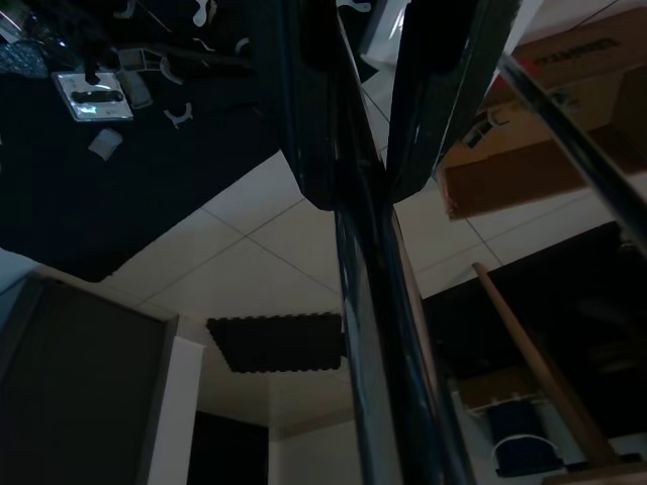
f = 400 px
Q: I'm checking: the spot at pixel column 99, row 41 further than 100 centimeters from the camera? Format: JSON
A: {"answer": false}
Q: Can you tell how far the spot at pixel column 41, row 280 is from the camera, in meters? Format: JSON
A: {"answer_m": 1.136}
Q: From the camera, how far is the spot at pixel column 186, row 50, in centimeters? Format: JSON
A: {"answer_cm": 67.3}
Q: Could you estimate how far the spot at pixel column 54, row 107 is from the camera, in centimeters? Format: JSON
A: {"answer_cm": 74.1}
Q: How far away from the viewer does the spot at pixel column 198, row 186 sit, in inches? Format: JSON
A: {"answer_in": 36.4}
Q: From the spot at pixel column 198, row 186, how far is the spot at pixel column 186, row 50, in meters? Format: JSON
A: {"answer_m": 0.322}
